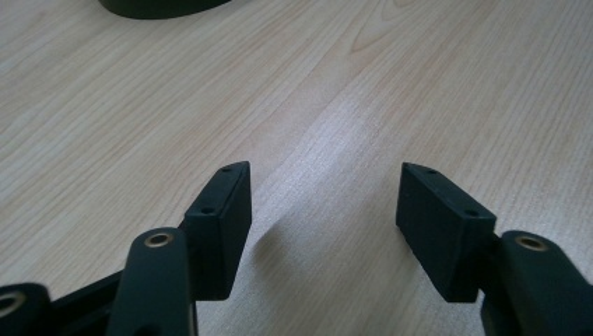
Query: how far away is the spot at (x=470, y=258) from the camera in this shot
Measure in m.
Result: 0.068 m
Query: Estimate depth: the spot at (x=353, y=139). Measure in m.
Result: 0.131 m
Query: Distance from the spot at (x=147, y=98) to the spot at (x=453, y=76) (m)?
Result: 0.154 m
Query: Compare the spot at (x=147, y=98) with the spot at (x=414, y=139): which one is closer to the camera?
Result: the spot at (x=414, y=139)
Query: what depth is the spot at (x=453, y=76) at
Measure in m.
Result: 0.142 m
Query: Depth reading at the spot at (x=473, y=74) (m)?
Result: 0.142 m
